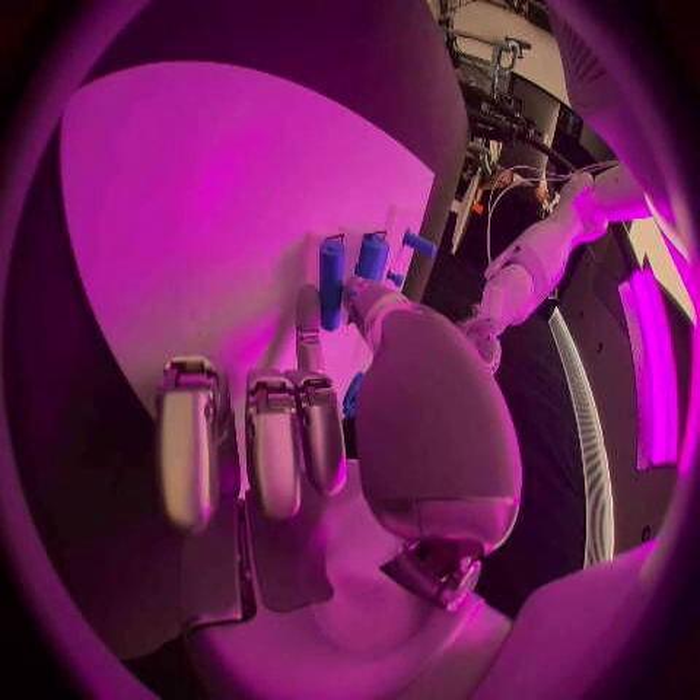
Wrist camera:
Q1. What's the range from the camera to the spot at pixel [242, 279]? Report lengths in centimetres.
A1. 9.1 centimetres.

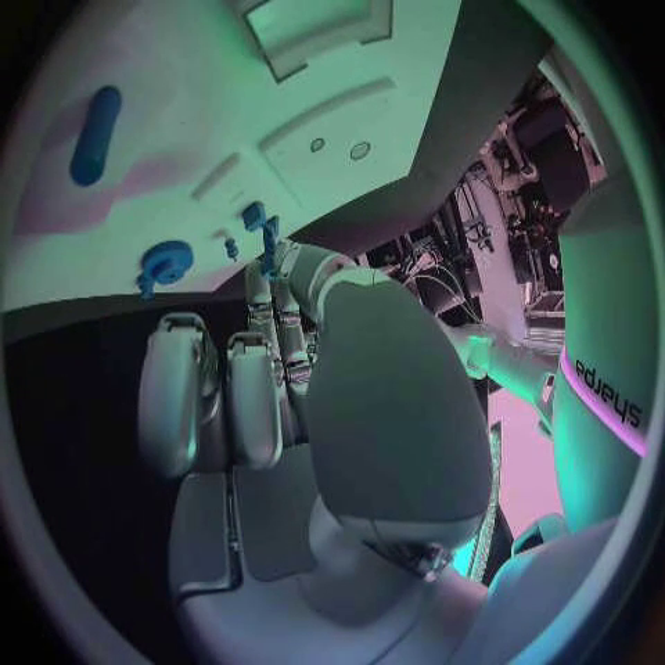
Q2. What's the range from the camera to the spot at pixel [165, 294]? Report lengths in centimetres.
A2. 23.4 centimetres.

